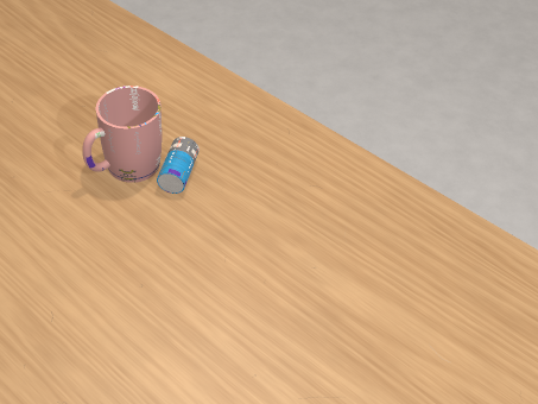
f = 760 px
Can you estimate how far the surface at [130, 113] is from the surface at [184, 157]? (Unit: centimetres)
8.5 cm.

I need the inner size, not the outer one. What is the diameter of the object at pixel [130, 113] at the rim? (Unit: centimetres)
6.5 cm.

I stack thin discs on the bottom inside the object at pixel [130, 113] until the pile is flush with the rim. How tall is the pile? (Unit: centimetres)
8.6 cm.

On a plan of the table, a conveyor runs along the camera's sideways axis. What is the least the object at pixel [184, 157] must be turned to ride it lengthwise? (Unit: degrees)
78 degrees.

